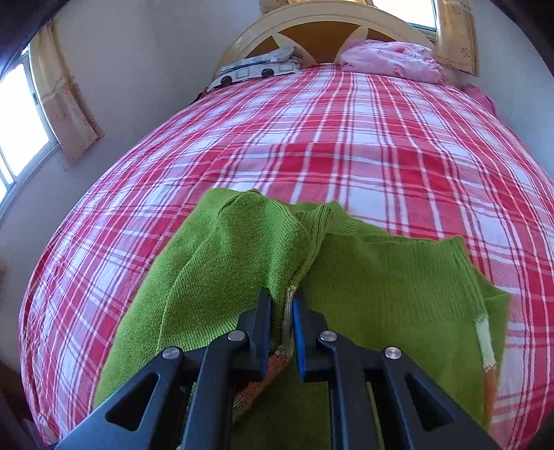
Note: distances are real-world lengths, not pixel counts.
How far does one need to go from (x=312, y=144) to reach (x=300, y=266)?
0.788 feet

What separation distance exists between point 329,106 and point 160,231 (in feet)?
1.469

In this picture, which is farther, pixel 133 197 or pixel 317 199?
pixel 133 197

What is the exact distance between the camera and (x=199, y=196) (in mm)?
285

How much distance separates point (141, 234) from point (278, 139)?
0.274m

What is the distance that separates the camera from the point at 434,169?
0.225 meters

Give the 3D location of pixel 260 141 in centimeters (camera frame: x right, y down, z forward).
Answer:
(-3.4, -17.4, 35.2)

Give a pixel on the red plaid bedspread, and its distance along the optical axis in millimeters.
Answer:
(346,145), 284 millimeters

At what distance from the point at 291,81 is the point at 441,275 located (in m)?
0.930

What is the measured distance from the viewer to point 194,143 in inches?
16.98

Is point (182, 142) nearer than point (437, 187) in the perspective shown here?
No

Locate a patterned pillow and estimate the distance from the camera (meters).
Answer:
[256,66], 0.975 meters

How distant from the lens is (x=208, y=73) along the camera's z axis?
130.6 cm

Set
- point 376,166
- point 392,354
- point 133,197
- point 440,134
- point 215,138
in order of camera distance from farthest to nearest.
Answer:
point 215,138 > point 133,197 > point 440,134 > point 376,166 > point 392,354

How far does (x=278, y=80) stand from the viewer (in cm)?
80.9

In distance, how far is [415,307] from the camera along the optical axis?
12.1 centimetres

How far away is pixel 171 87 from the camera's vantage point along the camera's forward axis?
141.0 cm

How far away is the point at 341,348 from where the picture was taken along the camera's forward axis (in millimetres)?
68

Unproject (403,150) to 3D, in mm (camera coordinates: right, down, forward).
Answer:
(183, -131, 258)
